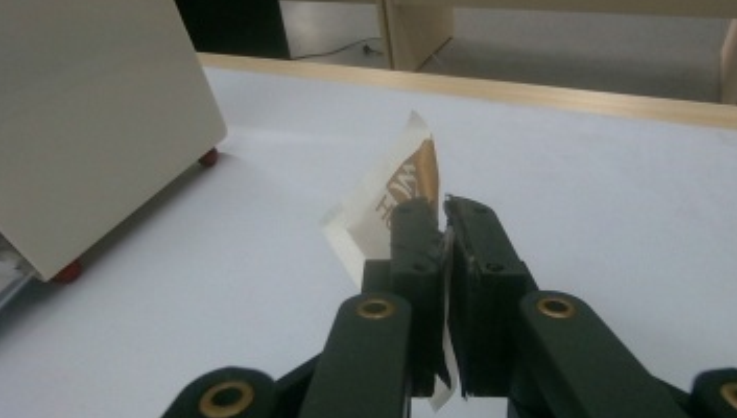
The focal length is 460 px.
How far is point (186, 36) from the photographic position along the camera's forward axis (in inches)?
11.86

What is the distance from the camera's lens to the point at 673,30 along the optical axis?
1821 millimetres

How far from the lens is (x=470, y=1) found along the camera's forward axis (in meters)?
1.460

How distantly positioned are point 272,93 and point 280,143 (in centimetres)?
9.4

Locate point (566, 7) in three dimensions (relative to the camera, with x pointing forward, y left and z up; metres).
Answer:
(1.334, -0.605, 0.614)

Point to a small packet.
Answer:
(387, 203)

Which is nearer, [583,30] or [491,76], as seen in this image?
[491,76]

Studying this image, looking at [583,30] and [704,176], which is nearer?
[704,176]

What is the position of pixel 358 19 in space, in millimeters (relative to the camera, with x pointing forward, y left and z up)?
(2350, 51, 983)

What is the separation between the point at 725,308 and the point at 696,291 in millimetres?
13

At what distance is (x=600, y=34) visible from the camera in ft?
6.189

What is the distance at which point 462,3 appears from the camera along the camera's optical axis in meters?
1.482

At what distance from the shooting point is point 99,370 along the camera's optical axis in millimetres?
231

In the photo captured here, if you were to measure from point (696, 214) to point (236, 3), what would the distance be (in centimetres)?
127.1

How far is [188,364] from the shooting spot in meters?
0.225

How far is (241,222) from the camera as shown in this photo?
0.984 feet

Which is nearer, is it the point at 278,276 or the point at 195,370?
the point at 195,370

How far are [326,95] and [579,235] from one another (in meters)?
0.261
